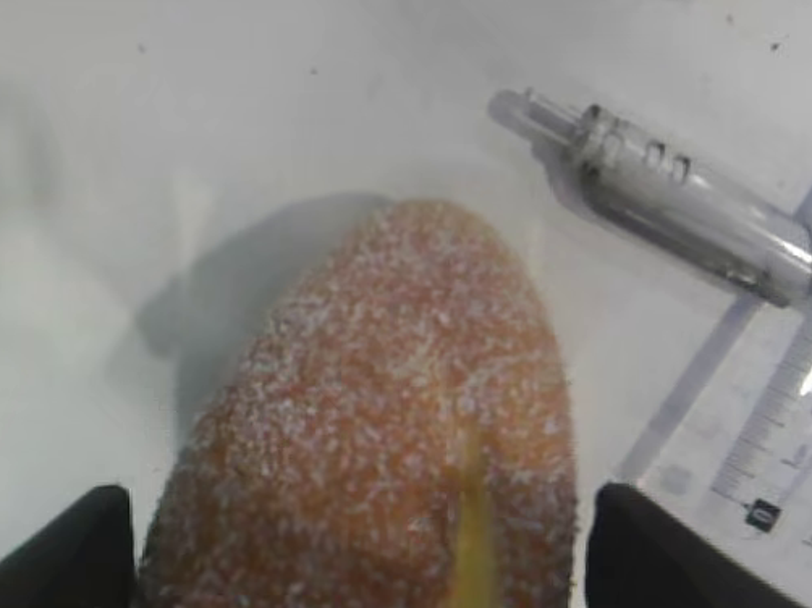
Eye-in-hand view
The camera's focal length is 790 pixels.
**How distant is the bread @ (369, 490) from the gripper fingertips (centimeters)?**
roughly 2.6 cm

